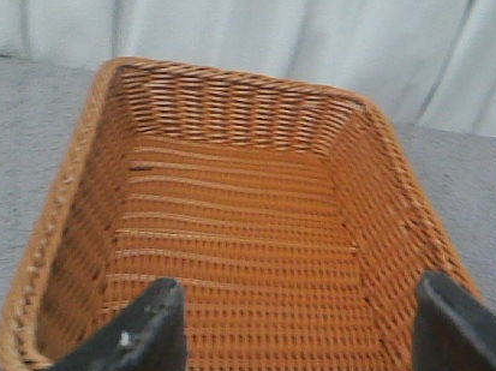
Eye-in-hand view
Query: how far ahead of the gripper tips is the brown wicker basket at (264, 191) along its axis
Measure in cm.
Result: 34.7 cm
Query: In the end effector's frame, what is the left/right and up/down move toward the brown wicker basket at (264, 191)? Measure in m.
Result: Left by 0.023 m, then down by 0.107 m
